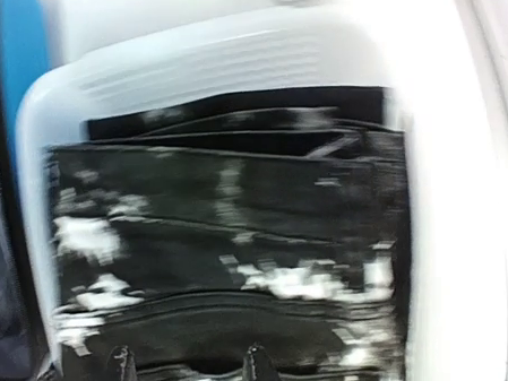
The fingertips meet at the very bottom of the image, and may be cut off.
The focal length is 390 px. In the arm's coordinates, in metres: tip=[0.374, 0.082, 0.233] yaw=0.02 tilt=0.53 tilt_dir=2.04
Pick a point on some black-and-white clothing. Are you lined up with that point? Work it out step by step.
Black-and-white clothing: pixel (226, 225)
Spot straight below the gripper: (253, 275)
Error right in the picture ~ -0.013 m
Error up in the picture ~ 0.025 m
Picture right, in the arm's axes = (cos(yaw), sin(yaw)) = (cos(0.02), sin(0.02)) = (1.000, 0.020)
Picture up, in the arm's axes = (-sin(yaw), cos(yaw)) = (-0.020, 1.000)
Move = error right * picture right + error up * picture up = -0.013 * (1.000, 0.020) + 0.025 * (-0.020, 1.000) = (-0.013, 0.025) m
Target = tip + move = (0.374, 0.082) + (-0.013, 0.025) = (0.361, 0.107) m
Distance to move = sqrt((-0.013)**2 + 0.025**2) = 0.028 m
Lined up (within 0.02 m)? 0.028 >= 0.02, so no
